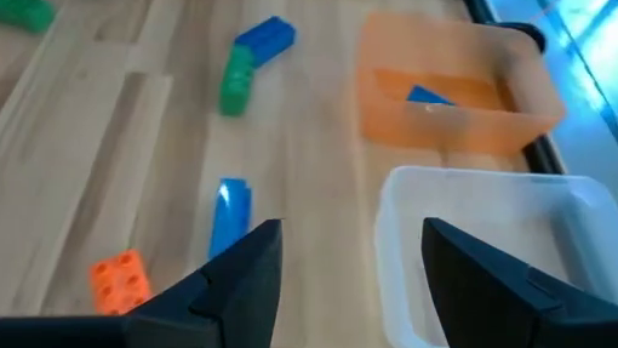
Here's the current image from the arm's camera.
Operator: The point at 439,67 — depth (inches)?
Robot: About 17.4 in.
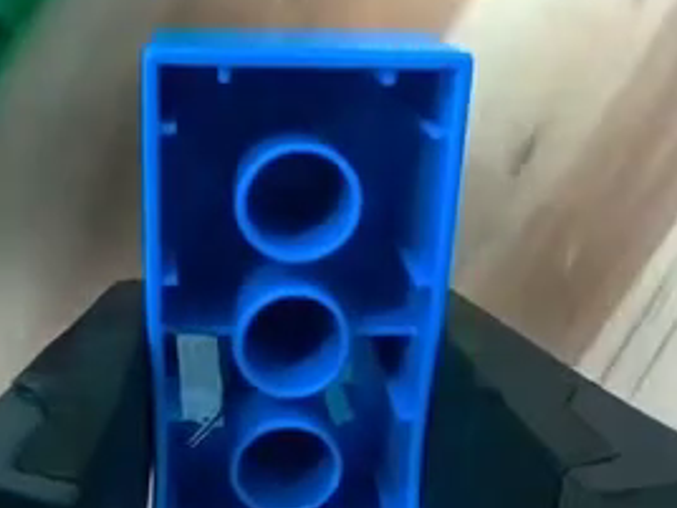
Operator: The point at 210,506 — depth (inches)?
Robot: About 4.1 in.
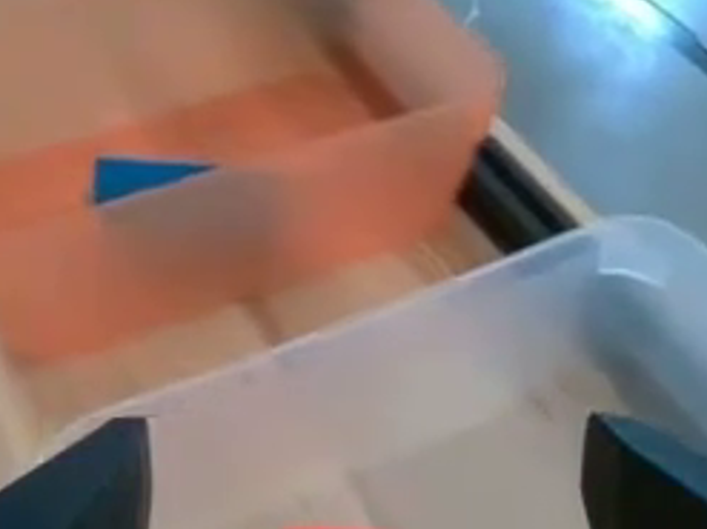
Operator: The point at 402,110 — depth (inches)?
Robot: About 14.8 in.
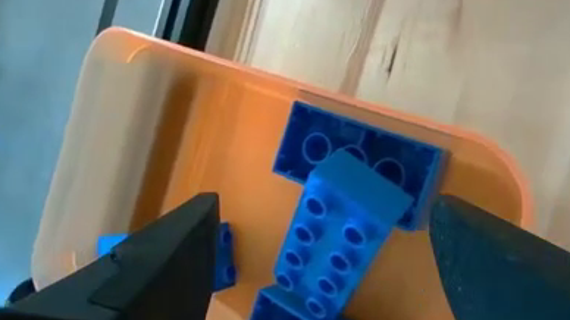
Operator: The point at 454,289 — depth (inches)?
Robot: About 3.8 in.
